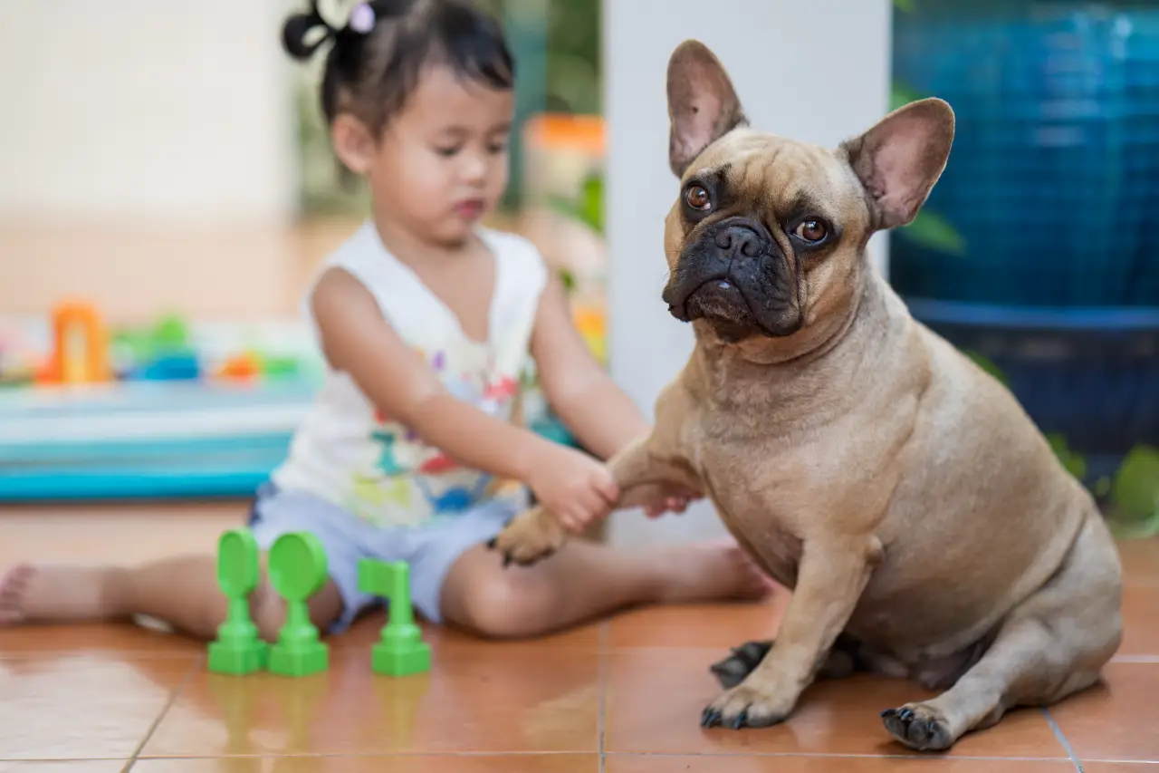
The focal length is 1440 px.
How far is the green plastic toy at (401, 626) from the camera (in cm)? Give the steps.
Edge pixels: (385, 561), (404, 676)
Real size: about 16.2 cm
Size in pixels = sqrt((404 - 385)^2 + (676 - 561)^2) = 117 px
Depth = focal length * real size / size in pixels = 1440 * 16.2 / 117 = 199.4 cm
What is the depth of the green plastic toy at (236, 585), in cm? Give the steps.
Edge pixels: (246, 529), (233, 674)
Real size: about 20.6 cm
Size in pixels = sqrt((246 - 233)^2 + (674 - 529)^2) = 146 px
Depth = focal length * real size / size in pixels = 1440 * 20.6 / 146 = 203.2 cm
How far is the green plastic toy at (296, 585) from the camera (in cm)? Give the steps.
Edge pixels: (298, 532), (297, 676)
Real size: about 20.0 cm
Size in pixels = sqrt((298 - 297)^2 + (676 - 532)^2) = 144 px
Depth = focal length * real size / size in pixels = 1440 * 20.0 / 144 = 200.0 cm
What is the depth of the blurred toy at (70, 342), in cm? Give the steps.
Edge pixels: (74, 301), (74, 384)
Real size: about 23.4 cm
Size in pixels = 384 - 301 = 83 px
Depth = focal length * real size / size in pixels = 1440 * 23.4 / 83 = 406.0 cm
